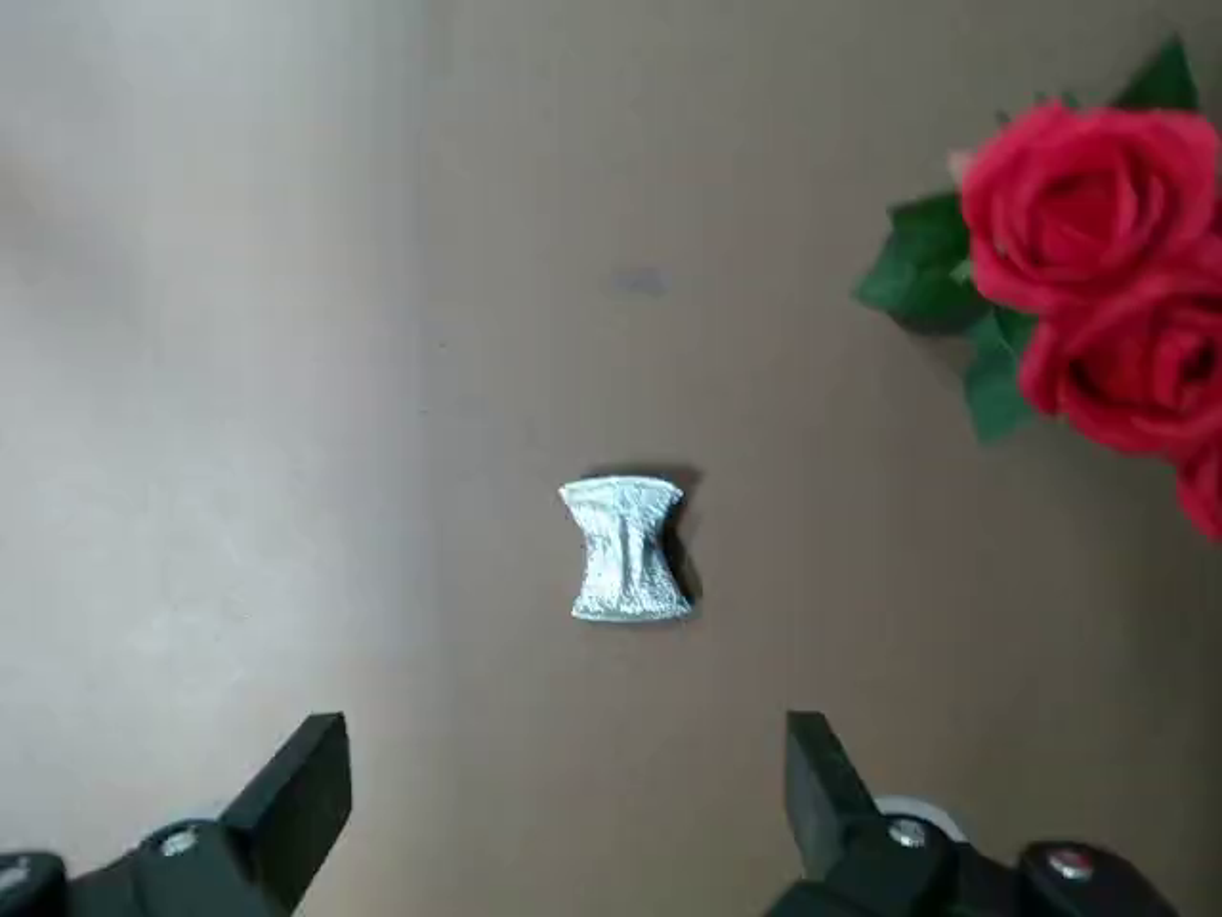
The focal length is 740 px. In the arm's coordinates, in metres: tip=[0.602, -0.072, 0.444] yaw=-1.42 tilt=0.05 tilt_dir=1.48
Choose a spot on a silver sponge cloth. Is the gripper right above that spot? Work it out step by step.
Silver sponge cloth: pixel (625, 547)
Where the gripper would land: (631, 477)
Gap right in the image ≈ -0.005 m
Gap up in the image ≈ -0.056 m
Image right, in the arm's axes = (cos(yaw), sin(yaw)) = (cos(-1.42), sin(-1.42)) = (0.150, -0.989)
Image up, in the arm's axes = (-sin(yaw), cos(yaw)) = (0.989, 0.150)
Move = gap right * image right + gap up * image up = -0.005 * (0.150, -0.989) + (-0.056) * (0.989, 0.150) = (-0.056, -0.003) m
Target = tip + move = (0.602, -0.072) + (-0.056, -0.003) = (0.546, -0.075) m
Distance to move = sqrt((-0.056)^2 + (-0.003)^2) = 0.056 m
Lined up (within 0.02 m)? 0.056 >= 0.02, so no
